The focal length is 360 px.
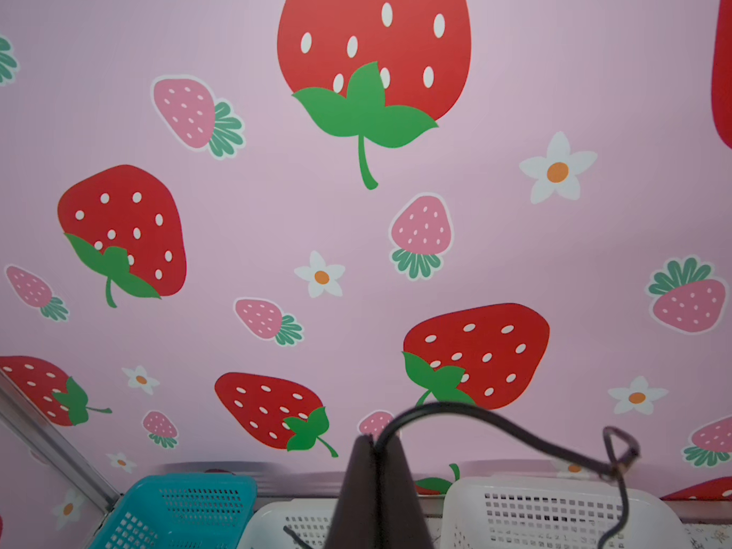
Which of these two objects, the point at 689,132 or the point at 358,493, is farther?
the point at 689,132

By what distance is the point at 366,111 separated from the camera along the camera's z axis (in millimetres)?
329

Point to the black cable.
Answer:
(444, 404)

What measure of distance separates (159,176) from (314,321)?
24.2 centimetres

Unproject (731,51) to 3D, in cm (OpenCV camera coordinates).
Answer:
(27.9, -15.9, 25.3)

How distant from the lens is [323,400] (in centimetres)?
55.6

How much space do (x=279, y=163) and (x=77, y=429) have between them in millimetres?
691

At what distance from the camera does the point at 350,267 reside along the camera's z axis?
424mm

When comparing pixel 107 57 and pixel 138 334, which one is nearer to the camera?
pixel 107 57

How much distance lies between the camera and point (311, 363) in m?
0.521

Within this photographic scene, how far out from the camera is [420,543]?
0.208ft

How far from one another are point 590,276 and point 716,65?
193 mm

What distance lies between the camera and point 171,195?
1.374ft

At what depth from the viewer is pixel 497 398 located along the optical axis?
19.13 inches

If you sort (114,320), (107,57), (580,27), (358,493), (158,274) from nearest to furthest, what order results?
1. (358,493)
2. (580,27)
3. (107,57)
4. (158,274)
5. (114,320)

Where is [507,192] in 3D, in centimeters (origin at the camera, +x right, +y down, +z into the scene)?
(13.9, -7.6, 34.2)

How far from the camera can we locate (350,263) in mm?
422

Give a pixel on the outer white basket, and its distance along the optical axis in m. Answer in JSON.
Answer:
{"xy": [538, 498], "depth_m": 0.476}

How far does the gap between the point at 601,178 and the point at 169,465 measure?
843mm
